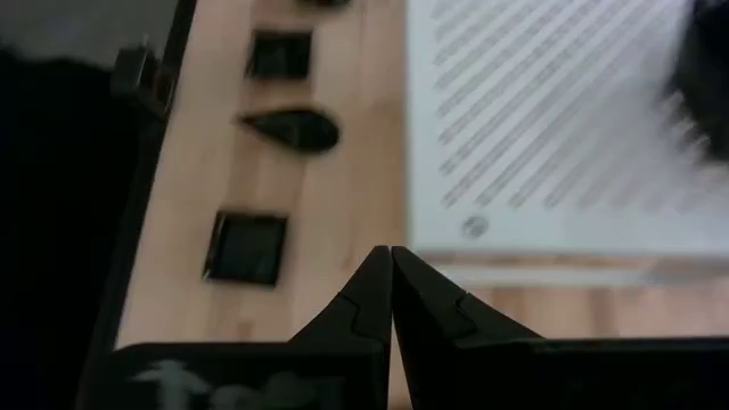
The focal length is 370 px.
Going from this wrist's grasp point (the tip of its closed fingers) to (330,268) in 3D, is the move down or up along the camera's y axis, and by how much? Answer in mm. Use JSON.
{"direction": "down", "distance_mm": 37}

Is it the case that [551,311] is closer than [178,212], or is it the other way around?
[551,311]

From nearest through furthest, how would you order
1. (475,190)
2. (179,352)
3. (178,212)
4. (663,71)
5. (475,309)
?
(179,352) < (475,309) < (475,190) < (663,71) < (178,212)

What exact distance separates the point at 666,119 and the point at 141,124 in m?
0.403

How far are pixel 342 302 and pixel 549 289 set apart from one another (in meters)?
0.293

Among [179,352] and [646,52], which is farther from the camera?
[646,52]

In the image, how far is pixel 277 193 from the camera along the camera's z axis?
33.6 centimetres

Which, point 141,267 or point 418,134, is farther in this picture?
point 141,267

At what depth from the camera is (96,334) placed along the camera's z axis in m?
0.299

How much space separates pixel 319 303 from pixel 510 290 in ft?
0.524

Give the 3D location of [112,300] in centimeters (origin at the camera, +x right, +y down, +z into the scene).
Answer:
(-20.9, 8.1, 30.7)

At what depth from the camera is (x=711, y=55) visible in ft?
0.516

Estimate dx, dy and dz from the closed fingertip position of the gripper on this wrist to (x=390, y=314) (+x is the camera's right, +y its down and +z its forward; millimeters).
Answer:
(-6, 2, -40)

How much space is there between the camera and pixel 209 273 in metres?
0.304

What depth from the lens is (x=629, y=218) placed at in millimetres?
172

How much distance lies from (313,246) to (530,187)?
0.639 feet

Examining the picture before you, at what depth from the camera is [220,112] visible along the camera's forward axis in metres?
0.362

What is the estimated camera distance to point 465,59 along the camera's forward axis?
199mm

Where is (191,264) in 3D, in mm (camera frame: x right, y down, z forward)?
(-146, 53, 316)

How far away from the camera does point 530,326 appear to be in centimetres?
30.2

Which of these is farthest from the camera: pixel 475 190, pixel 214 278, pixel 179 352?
pixel 214 278

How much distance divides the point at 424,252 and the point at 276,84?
271 mm

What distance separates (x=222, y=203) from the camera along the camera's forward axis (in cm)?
33.3

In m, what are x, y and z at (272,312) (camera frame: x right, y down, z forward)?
(-0.074, 0.090, 0.305)

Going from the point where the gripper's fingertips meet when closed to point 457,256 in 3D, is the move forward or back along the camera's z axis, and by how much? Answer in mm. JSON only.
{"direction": "forward", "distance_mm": 65}

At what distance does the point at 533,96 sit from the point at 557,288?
0.190m

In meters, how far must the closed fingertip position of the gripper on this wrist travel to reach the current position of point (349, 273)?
0.211
